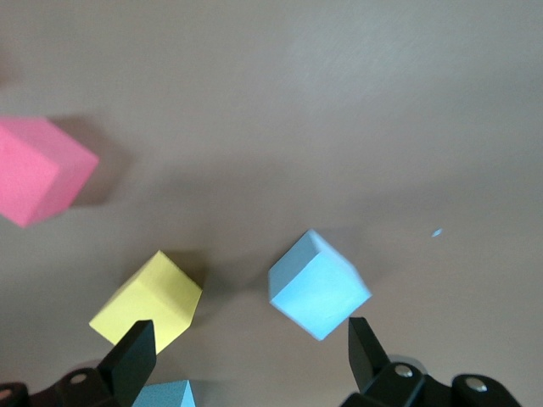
Operator: hand lined up w/ the light blue foam cube near [317, 288] to within 2 centimeters?
A: No
B: Yes
Robot: A
Operator: hand lined up w/ the yellow block to within 4.8 centimeters?
A: Yes
B: No
Robot: B
Operator: How far should you strafe to line up with the hot-pink cube near [46, 167]?
A: 16 centimeters left
B: 16 centimeters right
Robot: A
